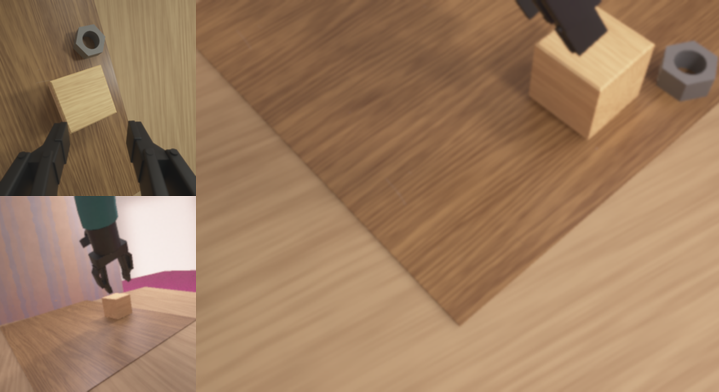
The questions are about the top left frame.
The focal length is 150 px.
Question: Would the surface at (x=42, y=40) be more than 11 cm from the camera in this shot?
Answer: Yes

Question: Is the surface at (x=110, y=2) in front of the block at (x=82, y=98), as seen from the camera?
Answer: No

Question: How far is the nut at (x=92, y=35) from where the picture was taken?
Answer: The depth is 20.7 cm.

Question: depth from camera for the surface at (x=10, y=124)
Answer: It's about 18.3 cm away.

Question: Compute the depth of the surface at (x=181, y=5) in camera coordinates.
Answer: The surface at (x=181, y=5) sits about 28.3 cm away.

Question: How far are the block at (x=82, y=98) and the surface at (x=57, y=112) from each other?
Answer: roughly 6.6 cm

Question: Say the depth of the surface at (x=57, y=112).
Answer: The depth is 20.3 cm.

Question: When you look at this picture and think about how far things are from the camera, which would you say is nearer, the surface at (x=156, y=129) or the surface at (x=72, y=13)?
Answer: I'd say the surface at (x=72, y=13).

